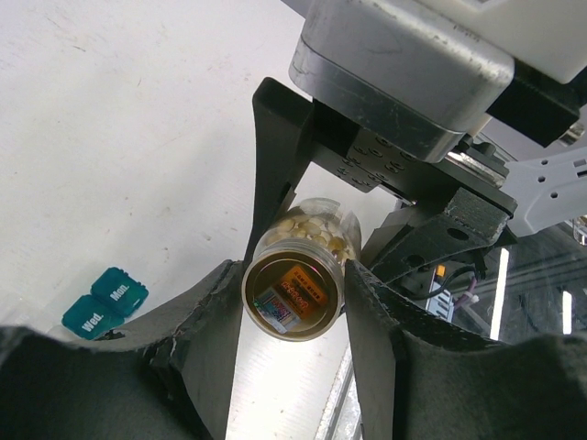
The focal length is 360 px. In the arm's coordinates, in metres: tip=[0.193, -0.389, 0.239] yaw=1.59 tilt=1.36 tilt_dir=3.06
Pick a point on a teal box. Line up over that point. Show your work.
Teal box: pixel (115, 289)
Going straight down, the gripper lands at: (294, 267)
Offset right in the picture ≈ -0.077 m
Offset up in the picture ≈ 0.031 m (measured parallel to the ground, though from here the point appears below the landing spot)
Picture right, in the arm's axes = (cos(yaw), sin(yaw)) = (cos(1.59), sin(1.59)) = (-0.019, 1.000)
Picture up, in the arm's axes = (-sin(yaw), cos(yaw)) = (-1.000, -0.019)
Move = offset right · picture right + offset up · picture up = -0.077 · (-0.019, 1.000) + 0.031 · (-1.000, -0.019) = (-0.030, -0.078) m
Goal = tip + move = (0.193, -0.389) + (-0.030, -0.078) = (0.163, -0.467) m
Distance to move = √((-0.030)² + (-0.078)²) = 0.084 m
Lined up before the move (within 0.02 m)? 0.084 ≥ 0.02, so no
